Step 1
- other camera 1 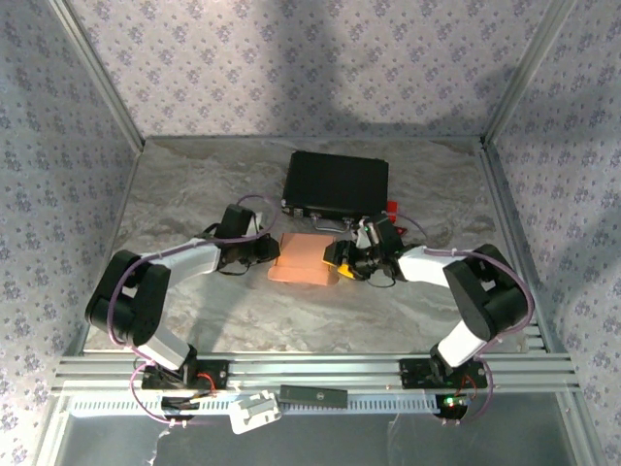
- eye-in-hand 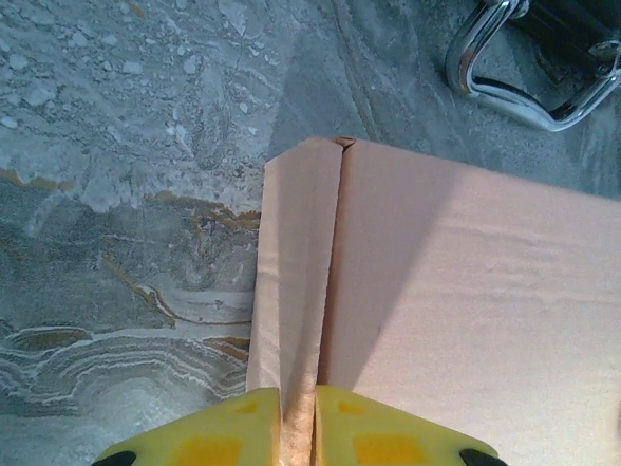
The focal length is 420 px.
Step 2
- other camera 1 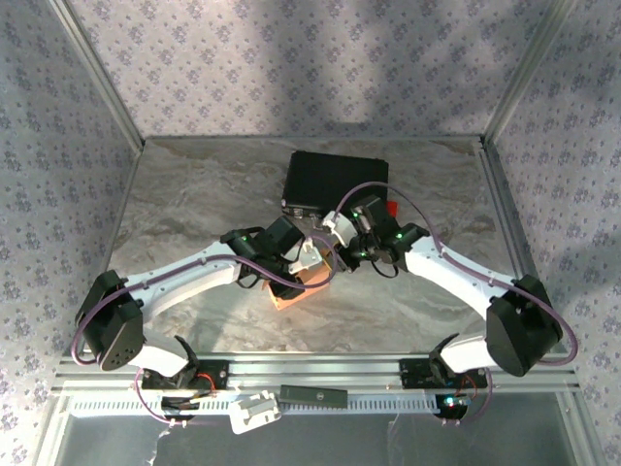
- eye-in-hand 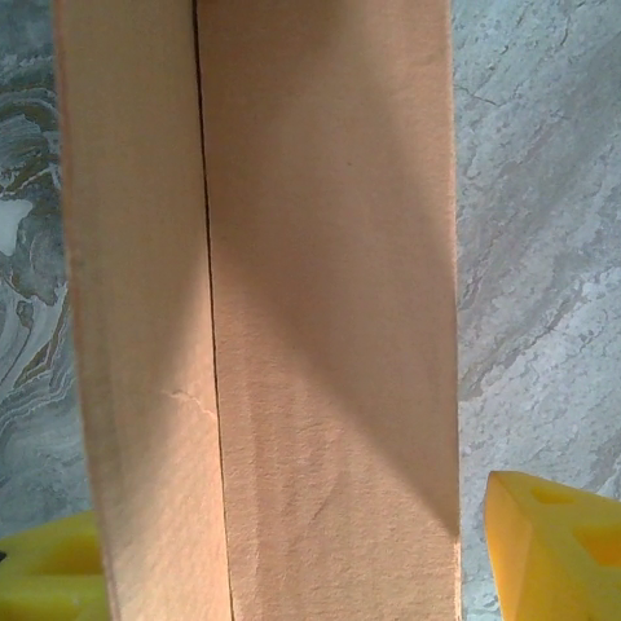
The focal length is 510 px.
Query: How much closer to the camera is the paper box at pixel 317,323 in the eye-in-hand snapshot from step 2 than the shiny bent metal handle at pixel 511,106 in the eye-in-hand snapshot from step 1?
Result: 10.7 centimeters
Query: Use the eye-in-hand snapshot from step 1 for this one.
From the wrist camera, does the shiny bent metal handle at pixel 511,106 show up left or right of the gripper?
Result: right
